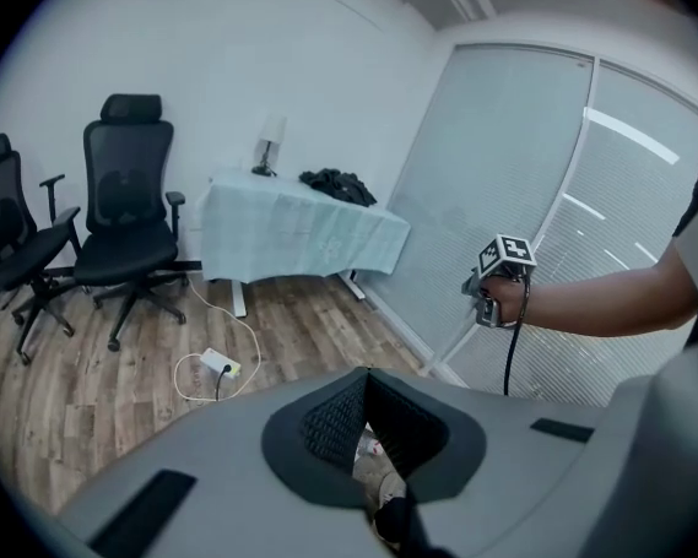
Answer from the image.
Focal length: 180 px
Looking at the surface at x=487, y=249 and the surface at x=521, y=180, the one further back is the surface at x=521, y=180.
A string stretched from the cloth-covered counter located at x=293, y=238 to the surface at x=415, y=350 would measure 1128 mm.
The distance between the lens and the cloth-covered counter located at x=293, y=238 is 882 mm.
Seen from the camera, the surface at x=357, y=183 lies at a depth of 1139 mm.
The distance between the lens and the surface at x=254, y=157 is 998 mm.
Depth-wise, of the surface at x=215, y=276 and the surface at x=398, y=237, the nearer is the surface at x=215, y=276.
